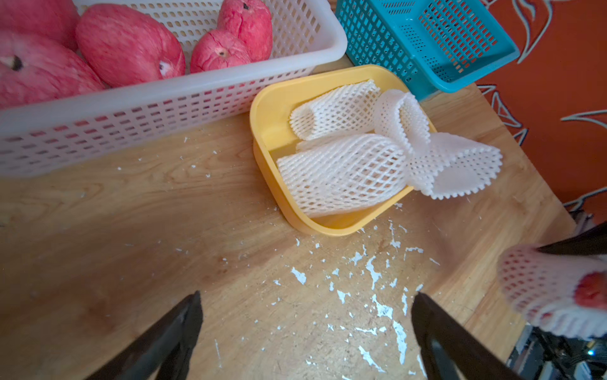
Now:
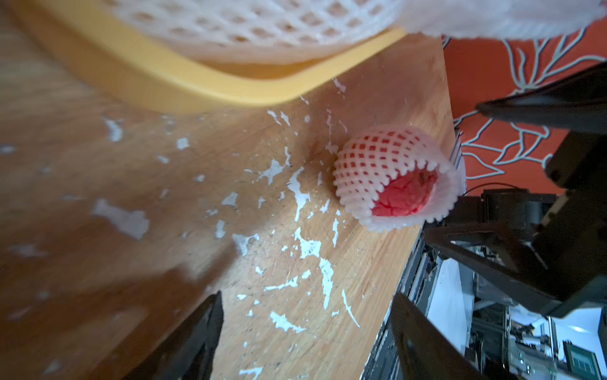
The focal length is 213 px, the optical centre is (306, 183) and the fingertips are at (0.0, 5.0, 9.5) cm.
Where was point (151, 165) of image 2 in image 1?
[307, 254]
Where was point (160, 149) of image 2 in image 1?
[310, 248]
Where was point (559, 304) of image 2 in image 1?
out of view
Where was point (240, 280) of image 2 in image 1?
[341, 317]
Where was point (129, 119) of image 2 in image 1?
[301, 237]
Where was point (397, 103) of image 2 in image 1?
[457, 204]
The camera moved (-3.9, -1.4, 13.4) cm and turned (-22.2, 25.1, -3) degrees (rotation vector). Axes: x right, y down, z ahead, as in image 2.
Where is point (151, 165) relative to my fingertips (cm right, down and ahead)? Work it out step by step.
Match in image 1: (307, 254)
Lens distortion: small
Without the rotation = (307, 254) rotated by (22.2, -25.1, 3) degrees = (207, 168)
Parallax in x = 207 - 151 = 56 px
Pixels from centre = 207 - 306 = -99 px
Depth = (focal length * move right - pixels from centre * move ahead) / parallax = (213 * (-3.9) - (-99) * 13.4) / 56 = (-830.7 - (-1326.6)) / 56 = 495.9 / 56 = 8.9 cm
Right of the camera = (x - centre x) * depth / focal length = (151 - 306) * 8.9 / 213 = -6.5 cm
Down from the camera = (y - centre y) * depth / focal length = (165 - 183) * 8.9 / 213 = -0.8 cm
From the fingertips = (right, down, depth) - fingertips = (-6.5, -0.8, 8.9) - (0.0, 5.0, 9.5) = (-6.5, -5.8, -0.6) cm
Between the fingers? no
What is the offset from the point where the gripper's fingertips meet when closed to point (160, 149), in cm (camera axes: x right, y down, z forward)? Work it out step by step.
Match in image 1: (310, 248)
Lens distortion: small
Without the rotation = (310, 248) rotated by (22.2, -25.1, 3) degrees = (210, 162)
Parallax in x = 210 - 160 = 50 px
Pixels from centre = 210 - 306 = -96 px
Depth = (focal length * move right - pixels from centre * move ahead) / parallax = (213 * (-3.9) - (-96) * 13.4) / 50 = (-830.7 - (-1286.4)) / 50 = 455.7 / 50 = 9.1 cm
Right of the camera = (x - centre x) * depth / focal length = (160 - 306) * 9.1 / 213 = -6.2 cm
Down from the camera = (y - centre y) * depth / focal length = (149 - 183) * 9.1 / 213 = -1.5 cm
From the fingertips = (right, down, depth) - fingertips = (-6.2, -1.5, 9.1) - (0.0, 5.0, 9.5) = (-6.2, -6.5, -0.4) cm
Between the fingers? no
